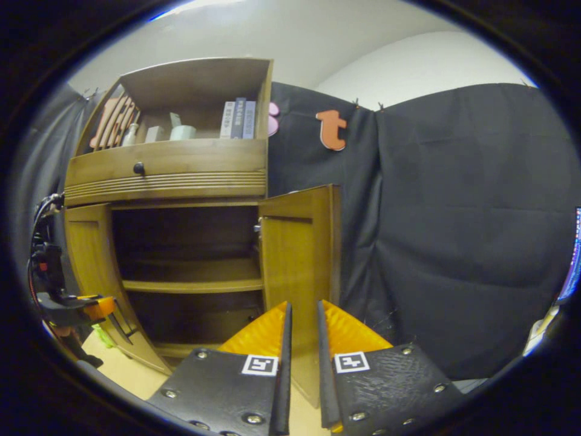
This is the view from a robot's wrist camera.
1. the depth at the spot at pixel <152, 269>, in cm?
50.7 centimetres
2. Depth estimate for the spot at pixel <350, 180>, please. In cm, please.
97.9 centimetres
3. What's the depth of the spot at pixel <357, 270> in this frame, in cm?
102.1 centimetres
